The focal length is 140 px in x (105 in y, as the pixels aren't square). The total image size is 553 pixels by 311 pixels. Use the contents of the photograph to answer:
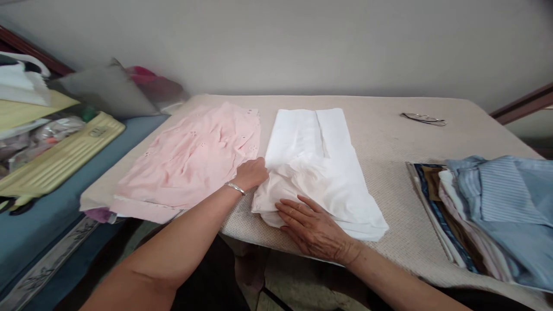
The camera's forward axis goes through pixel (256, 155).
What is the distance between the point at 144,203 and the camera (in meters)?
0.373

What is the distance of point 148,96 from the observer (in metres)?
0.687

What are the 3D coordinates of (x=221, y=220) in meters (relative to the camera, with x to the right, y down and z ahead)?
(-0.068, 0.168, 0.267)

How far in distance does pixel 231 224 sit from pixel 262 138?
1.212 feet

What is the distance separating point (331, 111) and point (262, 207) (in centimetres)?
55.7

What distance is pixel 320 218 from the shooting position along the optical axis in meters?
0.264

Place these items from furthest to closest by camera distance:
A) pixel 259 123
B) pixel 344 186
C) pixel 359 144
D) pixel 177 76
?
pixel 177 76
pixel 259 123
pixel 359 144
pixel 344 186

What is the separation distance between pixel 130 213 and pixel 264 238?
35.8 centimetres

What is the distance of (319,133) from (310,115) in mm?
136

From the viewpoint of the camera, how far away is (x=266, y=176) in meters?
0.340

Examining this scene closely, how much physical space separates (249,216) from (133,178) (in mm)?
385

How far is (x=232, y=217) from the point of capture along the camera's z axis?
34.7 centimetres

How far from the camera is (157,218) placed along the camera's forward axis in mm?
355

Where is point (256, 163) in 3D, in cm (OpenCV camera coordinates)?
(0.0, 2.7, 35.3)

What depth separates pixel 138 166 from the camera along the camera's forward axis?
1.485 ft

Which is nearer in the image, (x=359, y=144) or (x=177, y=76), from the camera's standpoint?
(x=359, y=144)

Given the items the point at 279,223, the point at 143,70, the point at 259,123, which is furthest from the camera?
the point at 143,70

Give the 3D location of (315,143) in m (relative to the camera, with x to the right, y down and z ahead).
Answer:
(0.203, -0.061, 0.474)

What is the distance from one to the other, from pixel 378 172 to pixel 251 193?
1.227 ft

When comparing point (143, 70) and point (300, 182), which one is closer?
point (300, 182)

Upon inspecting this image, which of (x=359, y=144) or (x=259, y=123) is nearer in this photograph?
(x=359, y=144)

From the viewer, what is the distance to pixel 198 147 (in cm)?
49.6

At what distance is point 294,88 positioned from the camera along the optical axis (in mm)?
712
